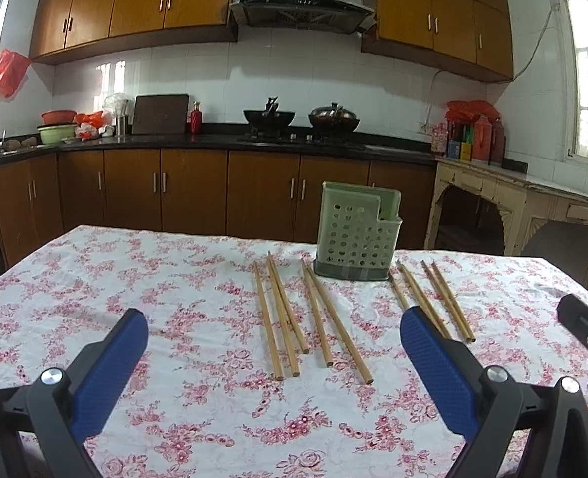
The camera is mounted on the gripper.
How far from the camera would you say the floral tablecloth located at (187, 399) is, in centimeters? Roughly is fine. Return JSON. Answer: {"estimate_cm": 23}
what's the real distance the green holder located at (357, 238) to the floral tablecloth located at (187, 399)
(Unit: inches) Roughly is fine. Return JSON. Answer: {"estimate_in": 13}
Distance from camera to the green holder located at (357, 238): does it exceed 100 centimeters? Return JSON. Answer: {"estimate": false}
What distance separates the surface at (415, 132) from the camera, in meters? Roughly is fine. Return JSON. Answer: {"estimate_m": 2.03}
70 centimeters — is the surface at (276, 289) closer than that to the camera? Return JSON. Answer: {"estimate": true}
